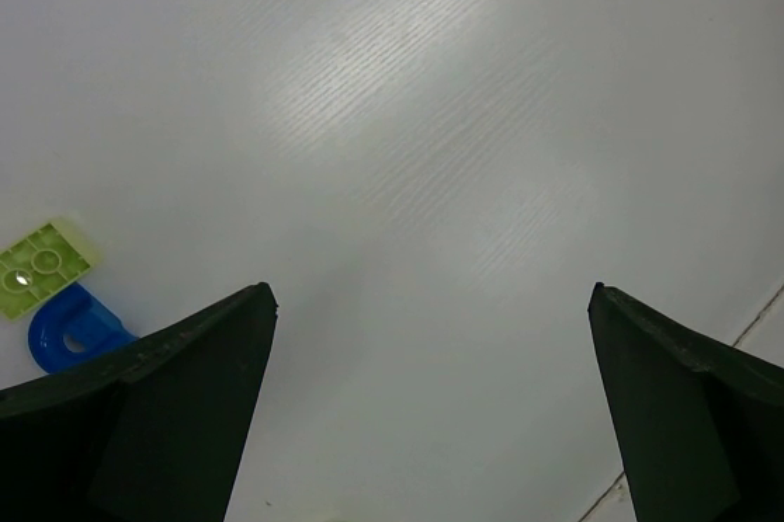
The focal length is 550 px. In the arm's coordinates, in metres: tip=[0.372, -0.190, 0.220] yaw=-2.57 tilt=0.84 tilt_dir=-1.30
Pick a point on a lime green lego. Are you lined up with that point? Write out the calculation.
Lime green lego: pixel (54, 256)
Where the gripper would land if lowered vertically: (337, 235)
Gap right in the picture ≈ -0.148 m
Gap up in the picture ≈ -0.005 m
Picture right, in the arm's axes = (cos(yaw), sin(yaw)) = (cos(-2.57), sin(-2.57)) = (-0.841, -0.541)
Picture up, in the arm's axes = (-sin(yaw), cos(yaw)) = (0.541, -0.841)
Move = gap right * picture right + gap up * picture up = -0.148 * (-0.841, -0.541) + (-0.005) * (0.541, -0.841) = (0.122, 0.084) m
Target = tip + move = (0.372, -0.190) + (0.122, 0.084) = (0.494, -0.106) m
Distance to move = sqrt(0.122^2 + 0.084^2) = 0.148 m
Lined up (within 0.02 m)? 0.148 >= 0.02, so no
